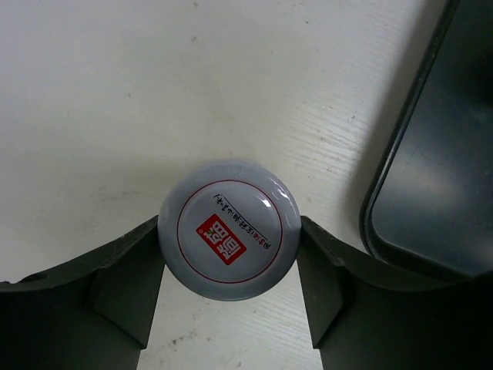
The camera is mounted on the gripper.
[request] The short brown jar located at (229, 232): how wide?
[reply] 59 mm
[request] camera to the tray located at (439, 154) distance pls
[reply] 223 mm
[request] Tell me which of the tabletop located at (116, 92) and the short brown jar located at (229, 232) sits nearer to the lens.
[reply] the short brown jar
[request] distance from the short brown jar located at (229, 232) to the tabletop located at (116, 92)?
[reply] 159 mm
